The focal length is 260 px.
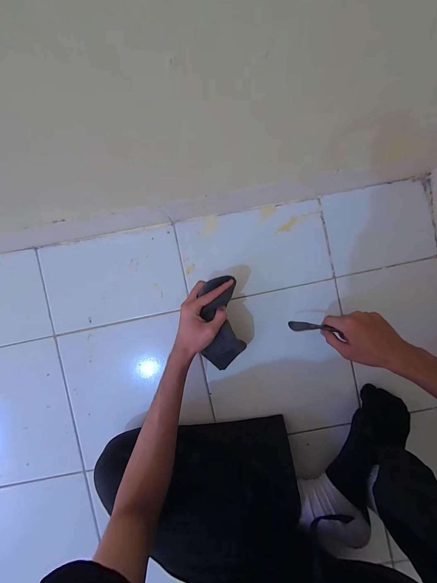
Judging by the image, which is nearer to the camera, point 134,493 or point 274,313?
point 134,493

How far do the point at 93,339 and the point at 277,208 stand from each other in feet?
1.545

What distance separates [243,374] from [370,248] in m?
0.362

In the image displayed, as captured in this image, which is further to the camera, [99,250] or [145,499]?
[99,250]

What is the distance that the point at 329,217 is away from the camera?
0.523 meters

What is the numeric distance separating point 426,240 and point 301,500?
21.57 inches

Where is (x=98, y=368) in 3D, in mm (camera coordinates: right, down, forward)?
(-257, 164, 558)

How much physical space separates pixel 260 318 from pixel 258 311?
0.014 meters

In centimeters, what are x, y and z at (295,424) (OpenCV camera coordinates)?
(15.1, 26.1, 50.2)

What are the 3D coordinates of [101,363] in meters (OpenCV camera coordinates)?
(-0.251, 0.154, 0.559)

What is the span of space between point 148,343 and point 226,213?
1.051 feet

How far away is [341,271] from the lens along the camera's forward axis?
52.0cm

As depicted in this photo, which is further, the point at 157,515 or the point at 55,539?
the point at 55,539

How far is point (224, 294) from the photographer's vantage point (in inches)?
18.58

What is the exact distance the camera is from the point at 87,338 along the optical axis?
55.6 centimetres

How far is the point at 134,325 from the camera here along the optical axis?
56.7cm

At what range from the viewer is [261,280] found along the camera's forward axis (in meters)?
0.533

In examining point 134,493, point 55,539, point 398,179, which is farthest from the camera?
point 55,539

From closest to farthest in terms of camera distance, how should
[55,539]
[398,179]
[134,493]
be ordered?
[134,493] < [398,179] < [55,539]

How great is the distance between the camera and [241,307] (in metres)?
0.537

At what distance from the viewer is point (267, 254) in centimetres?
53.0

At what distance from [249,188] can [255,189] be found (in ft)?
0.060

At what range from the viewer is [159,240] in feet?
1.787
